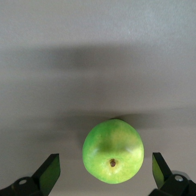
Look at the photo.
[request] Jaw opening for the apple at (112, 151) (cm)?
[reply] 7.7
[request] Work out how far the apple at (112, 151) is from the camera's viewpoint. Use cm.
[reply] 18.4
